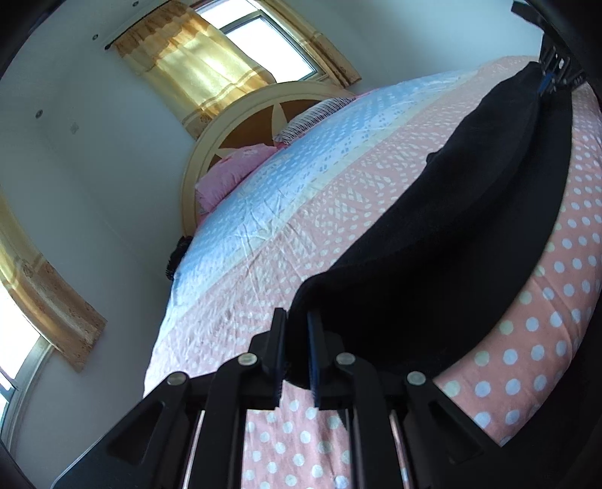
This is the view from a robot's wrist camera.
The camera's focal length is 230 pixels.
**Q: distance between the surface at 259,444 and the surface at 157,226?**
Somewhere around 203.3 centimeters.

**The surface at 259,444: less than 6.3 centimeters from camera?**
No

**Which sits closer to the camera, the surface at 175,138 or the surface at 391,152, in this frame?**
It looks like the surface at 391,152 is nearer.

